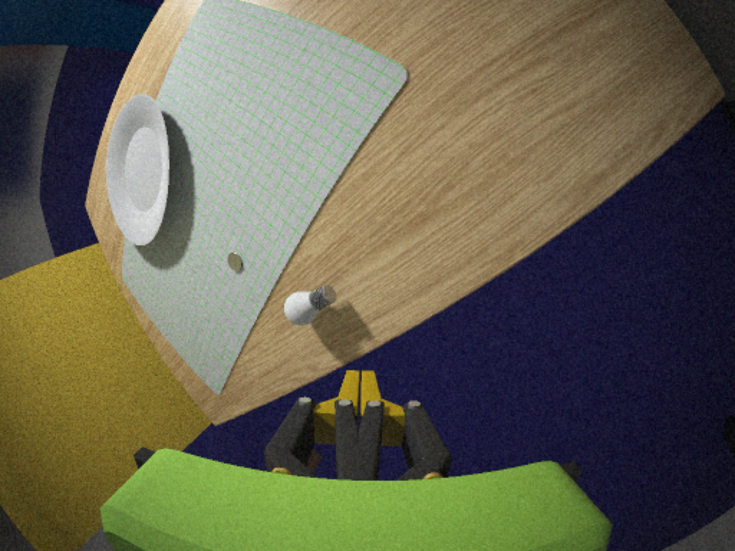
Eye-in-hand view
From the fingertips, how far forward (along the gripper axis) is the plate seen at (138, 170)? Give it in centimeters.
Approximately 17.3 centimeters.
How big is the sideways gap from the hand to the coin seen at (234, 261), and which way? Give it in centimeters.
From here, 13.2 centimeters to the left.
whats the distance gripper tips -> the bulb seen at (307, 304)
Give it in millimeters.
I estimate 112 millimeters.
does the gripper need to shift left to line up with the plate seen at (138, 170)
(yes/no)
Yes
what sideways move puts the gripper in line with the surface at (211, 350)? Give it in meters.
It's 0.208 meters to the left.
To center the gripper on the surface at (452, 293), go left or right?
That's right.
